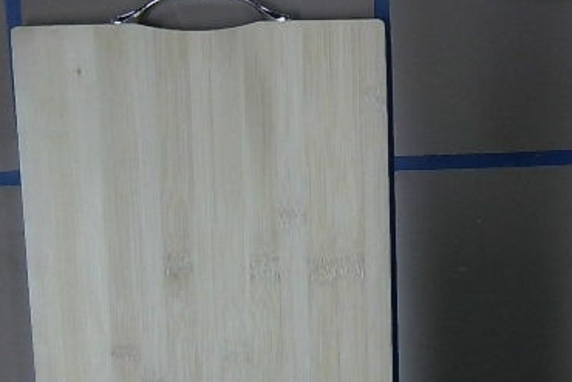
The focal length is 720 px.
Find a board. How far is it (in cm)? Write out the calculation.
Position in the image: (203, 257)
Endpoints: (28, 271), (390, 264)
Span in the image = √((390 − 28)² + (271 − 264)²) = 362 px
True span ≈ 23.8 cm
Distance = focal length × true span / span in the image = 720 × 23.8 / 362 = 47.3 cm
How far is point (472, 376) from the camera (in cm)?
49.6
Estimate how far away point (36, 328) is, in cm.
47.8
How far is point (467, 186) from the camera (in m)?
0.48
